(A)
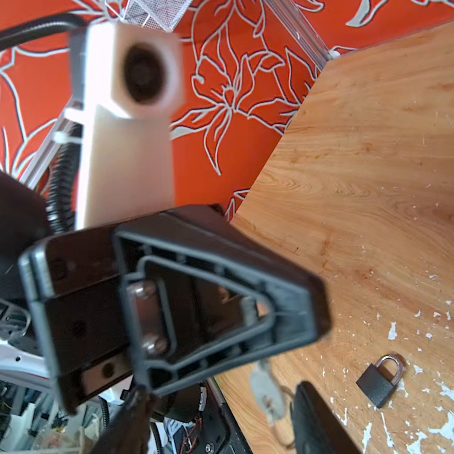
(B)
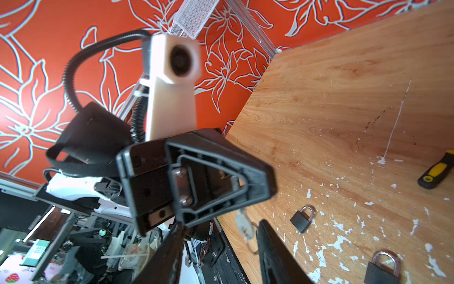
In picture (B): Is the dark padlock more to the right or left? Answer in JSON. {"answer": "right"}
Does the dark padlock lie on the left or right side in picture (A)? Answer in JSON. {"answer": "right"}
